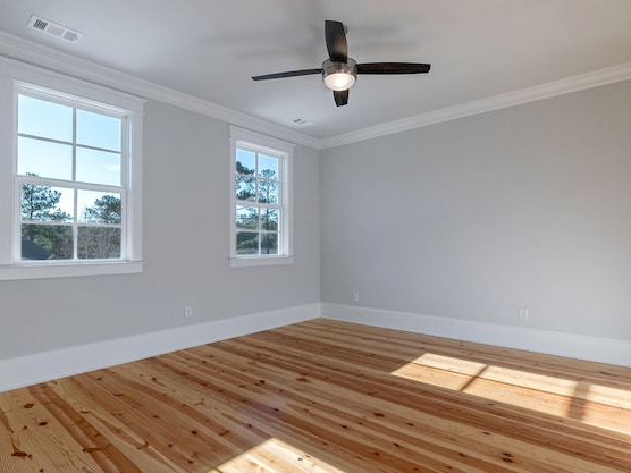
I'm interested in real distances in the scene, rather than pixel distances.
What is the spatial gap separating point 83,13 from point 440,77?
307cm

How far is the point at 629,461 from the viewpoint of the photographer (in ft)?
6.36

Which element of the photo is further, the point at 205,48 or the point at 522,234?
the point at 522,234

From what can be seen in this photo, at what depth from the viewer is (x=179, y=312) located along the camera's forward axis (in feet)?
13.4

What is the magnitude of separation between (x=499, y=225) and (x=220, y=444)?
363 centimetres

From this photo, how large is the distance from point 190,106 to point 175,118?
24cm

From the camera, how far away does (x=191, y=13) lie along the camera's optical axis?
266 cm

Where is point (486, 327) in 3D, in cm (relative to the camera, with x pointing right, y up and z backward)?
(196, -105, -429)

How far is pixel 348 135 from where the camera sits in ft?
18.1

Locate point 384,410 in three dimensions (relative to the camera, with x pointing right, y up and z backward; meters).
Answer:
(0.47, -1.19, -2.55)

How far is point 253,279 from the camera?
16.1ft

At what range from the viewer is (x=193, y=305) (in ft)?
13.8

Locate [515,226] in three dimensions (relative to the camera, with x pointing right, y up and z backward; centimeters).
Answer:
(222, 11, -414)

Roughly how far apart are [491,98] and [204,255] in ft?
12.3

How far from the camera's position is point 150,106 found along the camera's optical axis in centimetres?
389

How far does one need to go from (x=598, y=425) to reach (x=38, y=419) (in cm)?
357

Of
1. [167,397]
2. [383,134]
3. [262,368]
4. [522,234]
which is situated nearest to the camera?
[167,397]

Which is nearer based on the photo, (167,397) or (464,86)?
(167,397)

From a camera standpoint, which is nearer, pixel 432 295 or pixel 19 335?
pixel 19 335

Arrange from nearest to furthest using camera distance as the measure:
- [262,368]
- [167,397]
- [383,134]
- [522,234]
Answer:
[167,397], [262,368], [522,234], [383,134]

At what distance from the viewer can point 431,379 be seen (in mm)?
3148

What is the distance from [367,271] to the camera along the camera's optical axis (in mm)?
5366

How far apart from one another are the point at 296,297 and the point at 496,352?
273 centimetres
